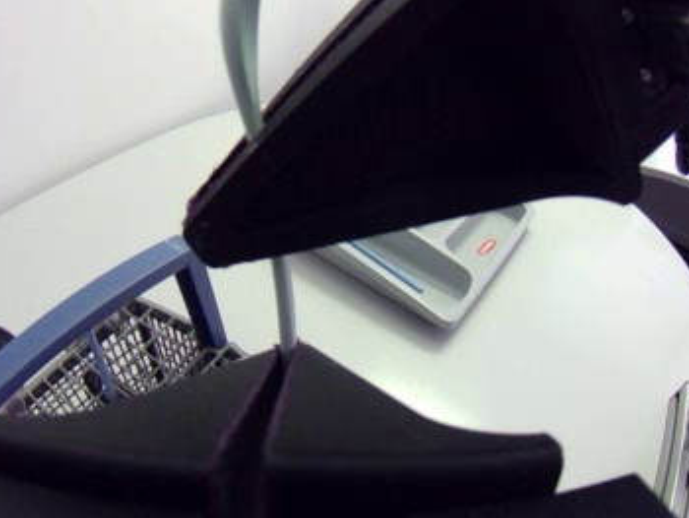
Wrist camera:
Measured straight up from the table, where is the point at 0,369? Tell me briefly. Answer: It's 217 millimetres up.
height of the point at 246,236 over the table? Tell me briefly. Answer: Its height is 297 millimetres.
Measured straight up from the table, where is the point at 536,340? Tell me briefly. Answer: Its height is 0 millimetres.
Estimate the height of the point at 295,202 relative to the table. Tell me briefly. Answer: It's 305 millimetres up.
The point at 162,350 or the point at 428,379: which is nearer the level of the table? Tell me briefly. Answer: The point at 428,379 is lower.
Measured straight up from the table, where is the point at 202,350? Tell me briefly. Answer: Its height is 121 millimetres.
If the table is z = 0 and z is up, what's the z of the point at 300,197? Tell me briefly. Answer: Its height is 306 millimetres.
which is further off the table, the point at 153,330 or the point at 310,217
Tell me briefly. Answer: The point at 310,217 is higher.
